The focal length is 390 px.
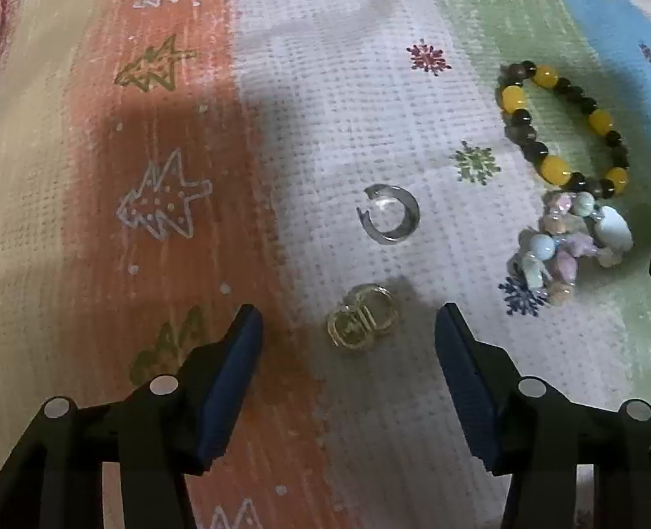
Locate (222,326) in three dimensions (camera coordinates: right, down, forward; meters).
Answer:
(-0.036, 0.022, 0.131)

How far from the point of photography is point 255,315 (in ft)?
0.39

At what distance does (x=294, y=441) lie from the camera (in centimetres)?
12.1

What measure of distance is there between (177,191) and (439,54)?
13.9 centimetres

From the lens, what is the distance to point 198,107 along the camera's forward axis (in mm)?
150

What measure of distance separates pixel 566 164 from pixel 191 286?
16.7 cm

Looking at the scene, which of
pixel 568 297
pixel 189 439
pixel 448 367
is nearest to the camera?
pixel 189 439

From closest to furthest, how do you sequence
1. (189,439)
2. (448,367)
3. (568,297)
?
(189,439) → (448,367) → (568,297)

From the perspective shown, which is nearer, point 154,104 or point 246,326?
point 246,326

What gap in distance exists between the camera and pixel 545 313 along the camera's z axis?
134 mm

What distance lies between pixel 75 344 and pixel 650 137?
1.029 feet

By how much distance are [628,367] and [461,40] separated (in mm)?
182

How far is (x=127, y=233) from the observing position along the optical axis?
13.8cm

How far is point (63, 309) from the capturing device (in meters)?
0.13

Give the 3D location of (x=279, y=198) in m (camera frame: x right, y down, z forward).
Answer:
(-0.017, -0.025, 0.143)

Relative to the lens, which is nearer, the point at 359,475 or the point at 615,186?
the point at 359,475

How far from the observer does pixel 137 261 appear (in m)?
0.14

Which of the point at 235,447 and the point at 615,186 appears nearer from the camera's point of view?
the point at 235,447

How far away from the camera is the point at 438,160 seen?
0.15m

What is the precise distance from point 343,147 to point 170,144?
7.3 cm

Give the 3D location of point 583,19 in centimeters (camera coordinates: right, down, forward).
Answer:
(17.7, -16.4, 17.8)

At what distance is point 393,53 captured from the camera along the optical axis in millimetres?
161

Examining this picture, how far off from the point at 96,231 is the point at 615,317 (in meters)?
0.23
